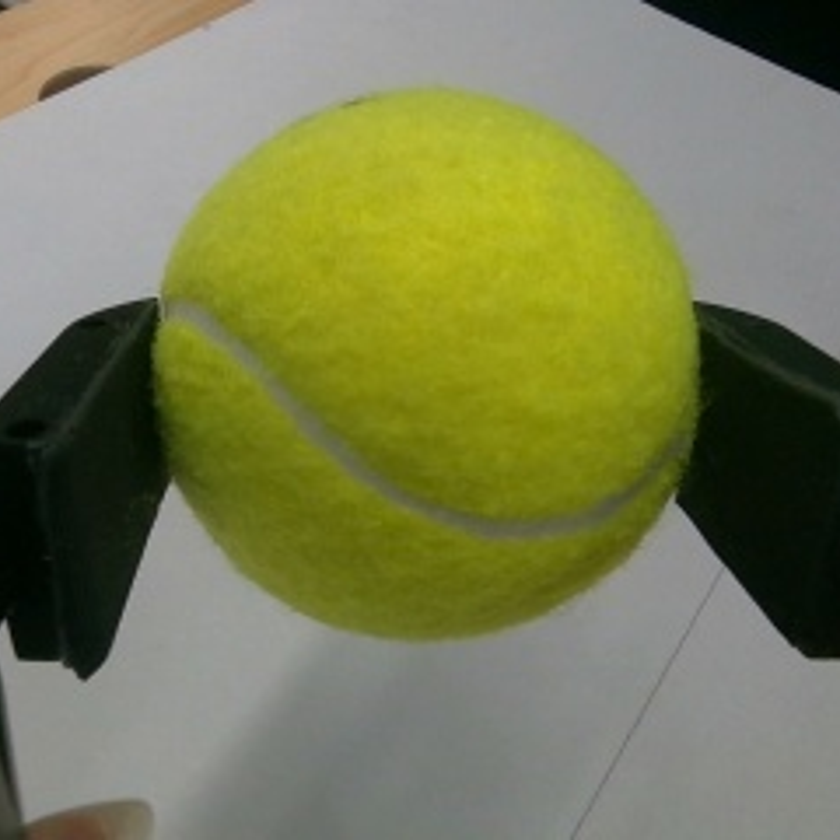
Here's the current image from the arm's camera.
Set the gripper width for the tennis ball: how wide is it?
Just about 6.6 cm.
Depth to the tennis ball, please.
Somewhere near 7.8 cm.
